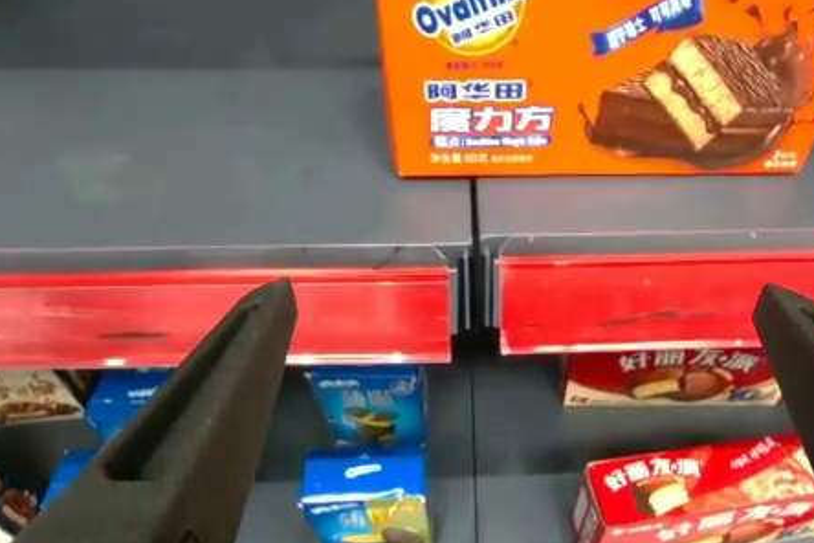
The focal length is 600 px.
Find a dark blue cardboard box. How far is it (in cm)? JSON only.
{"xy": [365, 499], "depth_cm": 45.9}
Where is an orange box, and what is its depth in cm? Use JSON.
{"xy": [552, 81], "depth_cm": 22.6}
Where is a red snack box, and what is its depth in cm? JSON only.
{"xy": [675, 505], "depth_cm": 47.0}
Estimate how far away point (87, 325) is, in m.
0.24
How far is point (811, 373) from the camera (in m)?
0.10
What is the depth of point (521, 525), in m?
0.56
